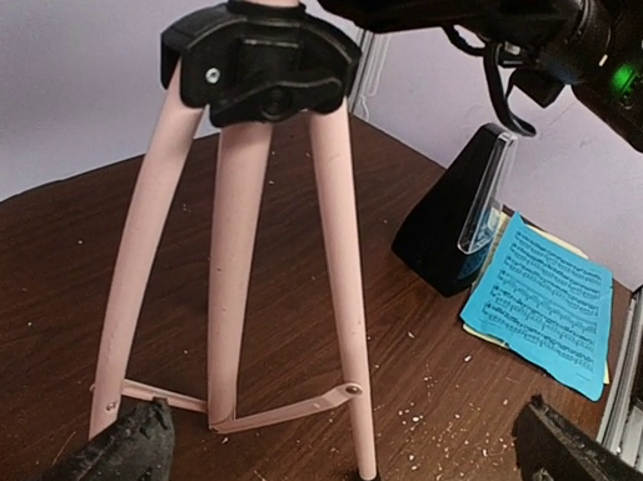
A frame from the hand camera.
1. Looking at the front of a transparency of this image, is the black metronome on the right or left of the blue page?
left
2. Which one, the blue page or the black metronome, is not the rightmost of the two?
the black metronome
